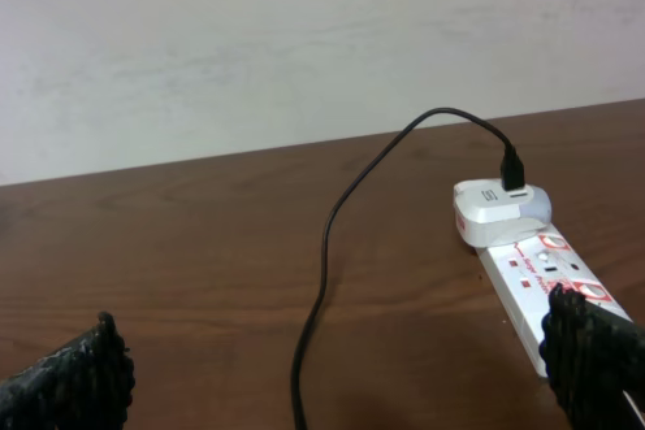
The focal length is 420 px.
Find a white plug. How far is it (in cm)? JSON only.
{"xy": [502, 216], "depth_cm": 32.0}
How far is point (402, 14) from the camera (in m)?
0.532
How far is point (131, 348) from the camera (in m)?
0.334
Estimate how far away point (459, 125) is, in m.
0.603
